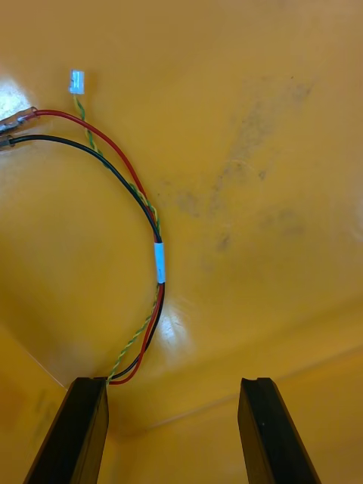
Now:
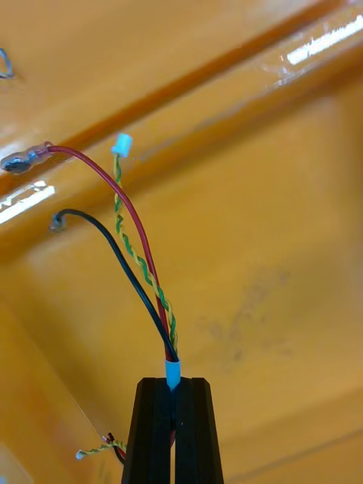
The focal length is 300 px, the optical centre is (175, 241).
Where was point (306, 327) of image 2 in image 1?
[332, 203]
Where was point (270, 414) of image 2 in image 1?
[272, 330]
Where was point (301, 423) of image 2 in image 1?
[313, 340]
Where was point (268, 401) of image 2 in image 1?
[270, 314]
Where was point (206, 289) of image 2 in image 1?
[173, 142]
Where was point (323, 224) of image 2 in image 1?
out of view
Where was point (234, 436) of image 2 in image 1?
[223, 361]
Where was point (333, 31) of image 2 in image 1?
out of view
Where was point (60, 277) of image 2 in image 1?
out of view
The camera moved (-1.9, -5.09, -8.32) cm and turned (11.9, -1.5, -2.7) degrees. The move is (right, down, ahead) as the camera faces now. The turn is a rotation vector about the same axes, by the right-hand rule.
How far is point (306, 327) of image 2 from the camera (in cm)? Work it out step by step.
Match in image 1: (332, 203)
Lens distortion: small
Without the rotation = (332, 203) rotated by (-11.9, 1.5, 2.7) degrees = (342, 273)
Disparity in y = 273 - 327 = -54 px
Pixels from centre = 273 - 241 = 32 px
Depth = (focal length · move down - pixels from centre · move ahead) / disparity = (300 · (-5.09) - 32 · (-8.32)) / (-54) = (-1527 - (-266.24)) / (-54) = -1260.76 / (-54) = 23.3 cm
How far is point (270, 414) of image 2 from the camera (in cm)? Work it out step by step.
Match in image 1: (272, 330)
Lens distortion: small
Without the rotation = (272, 330) rotated by (-11.9, 1.5, 2.7) degrees = (284, 410)
Disparity in x = 284 - 270 = 14 px
Pixels from centre = 284 - 175 = 109 px
Depth = (focal length · move right - pixels from centre · move ahead) / disparity = (300 · (-1.9) - 109 · (-8.32)) / 14 = (-570 - (-906.88)) / 14 = 336.88 / 14 = 24.1 cm
